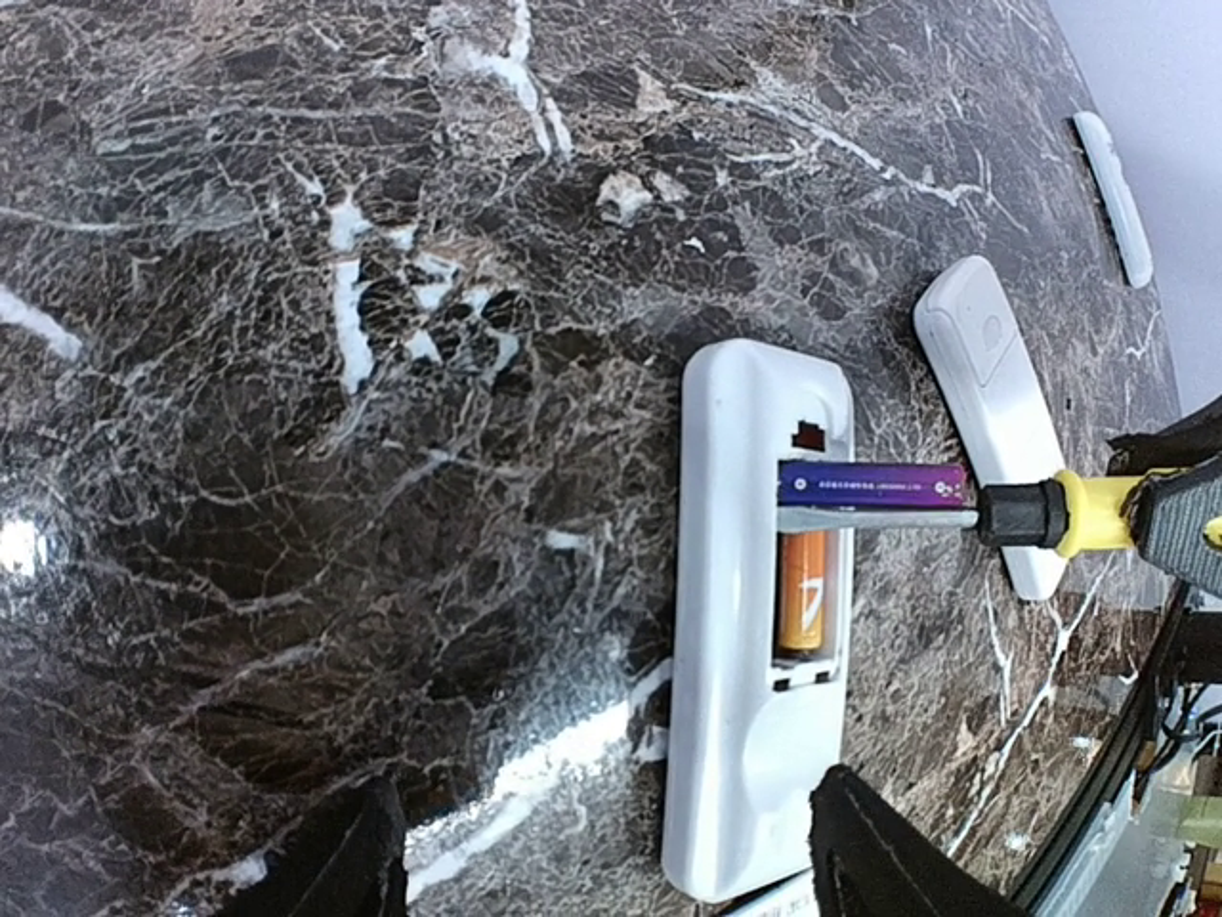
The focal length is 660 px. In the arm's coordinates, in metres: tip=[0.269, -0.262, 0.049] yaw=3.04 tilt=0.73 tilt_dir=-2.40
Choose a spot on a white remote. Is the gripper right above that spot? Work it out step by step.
White remote: at (736, 765)
Where the gripper would land: (514, 743)
Error right in the picture ≈ 0.041 m
Error up in the picture ≈ -0.007 m
Picture right, in the arm's axes = (cos(yaw), sin(yaw)) = (cos(3.04), sin(3.04)) = (-0.995, 0.101)
Picture up, in the arm's axes = (-sin(yaw), cos(yaw)) = (-0.101, -0.995)
Move = error right × picture right + error up × picture up = 0.041 × (-0.995, 0.101) + (-0.007) × (-0.101, -0.995) = (-0.040, 0.011) m
Target = tip + move = (0.269, -0.262) + (-0.040, 0.011) = (0.229, -0.251) m
Length of the move = √((-0.040)² + 0.011²) = 0.041 m
Lined up (within 0.02 m)? 0.041 ≥ 0.02, so no
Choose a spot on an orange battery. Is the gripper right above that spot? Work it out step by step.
Orange battery: at (806, 602)
Where the gripper would land: (514, 743)
Error right in the picture ≈ 0.063 m
Error up in the picture ≈ 0.025 m
Picture right, in the arm's axes = (cos(yaw), sin(yaw)) = (cos(3.04), sin(3.04)) = (-0.995, 0.101)
Picture up, in the arm's axes = (-sin(yaw), cos(yaw)) = (-0.101, -0.995)
Move = error right × picture right + error up × picture up = 0.063 × (-0.995, 0.101) + 0.025 × (-0.101, -0.995) = (-0.065, -0.019) m
Target = tip + move = (0.269, -0.262) + (-0.065, -0.019) = (0.204, -0.281) m
Length of the move = √((-0.065)² + (-0.019)²) = 0.068 m
Lined up (within 0.02 m)? 0.068 ≥ 0.02, so no
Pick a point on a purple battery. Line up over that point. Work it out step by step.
Purple battery: at (869, 490)
Where the gripper would land: (514, 743)
Error right in the picture ≈ 0.066 m
Error up in the picture ≈ 0.050 m
Picture right, in the arm's axes = (cos(yaw), sin(yaw)) = (cos(3.04), sin(3.04)) = (-0.995, 0.101)
Picture up, in the arm's axes = (-sin(yaw), cos(yaw)) = (-0.101, -0.995)
Move = error right × picture right + error up × picture up = 0.066 × (-0.995, 0.101) + 0.050 × (-0.101, -0.995) = (-0.071, -0.043) m
Target = tip + move = (0.269, -0.262) + (-0.071, -0.043) = (0.198, -0.305) m
Length of the move = √((-0.071)² + (-0.043)²) = 0.083 m
Lined up before the move (within 0.02 m)? 0.083 ≥ 0.02, so no
